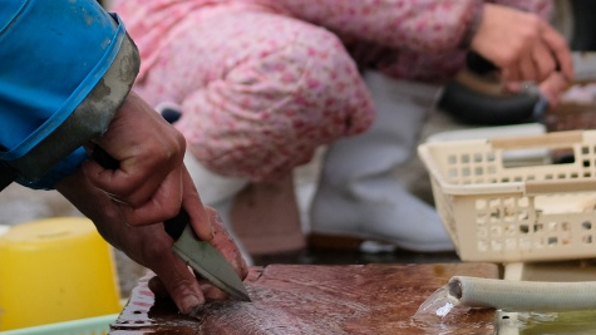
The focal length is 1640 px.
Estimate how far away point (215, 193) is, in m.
3.594
